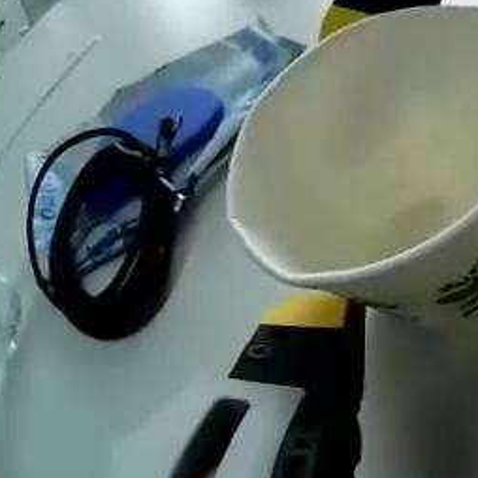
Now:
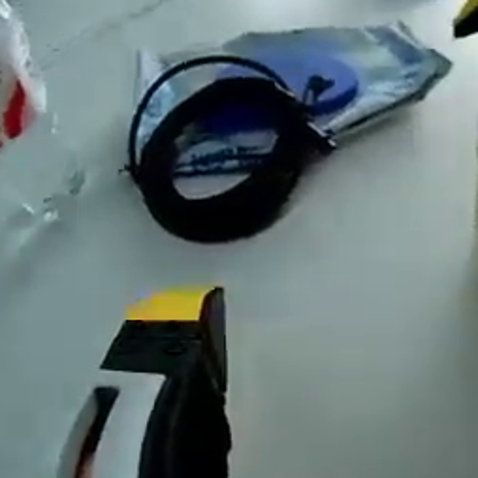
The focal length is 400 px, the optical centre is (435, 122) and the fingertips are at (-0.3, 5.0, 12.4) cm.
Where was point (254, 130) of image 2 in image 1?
[130, 200]
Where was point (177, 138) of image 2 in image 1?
[72, 234]
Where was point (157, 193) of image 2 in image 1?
[68, 301]
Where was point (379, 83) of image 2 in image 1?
[240, 97]
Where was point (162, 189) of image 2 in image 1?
[73, 293]
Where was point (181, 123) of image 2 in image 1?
[71, 217]
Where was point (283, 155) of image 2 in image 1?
[150, 223]
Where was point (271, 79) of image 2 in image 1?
[120, 143]
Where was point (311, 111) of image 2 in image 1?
[168, 162]
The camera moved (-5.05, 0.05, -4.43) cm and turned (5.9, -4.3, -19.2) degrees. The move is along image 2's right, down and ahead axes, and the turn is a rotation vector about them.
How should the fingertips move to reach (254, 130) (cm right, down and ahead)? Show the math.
Same point in image 1: (130, 200)
Lens distortion: too large to triangulate
Depth ≈ 22.3 cm
Right of the camera ≈ -10.8 cm
Down from the camera ≈ 0.5 cm
Offset = (right, down, depth) - fingertips = (-10.8, 0.5, 22.3) - (-0.3, 5.0, 12.4) = (-10.5, -4.5, 9.9) cm
Between the fingers? no
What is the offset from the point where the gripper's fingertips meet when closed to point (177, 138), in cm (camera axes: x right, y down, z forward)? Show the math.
Same point in image 1: (72, 234)
Lens distortion: too large to triangulate
Depth ≈ 20.5 cm
Right of the camera ≈ -15.5 cm
Down from the camera ≈ 1.0 cm
Offset = (right, down, depth) - fingertips = (-15.5, 1.0, 20.5) - (-0.3, 5.0, 12.4) = (-15.2, -4.0, 8.1) cm
Between the fingers? no
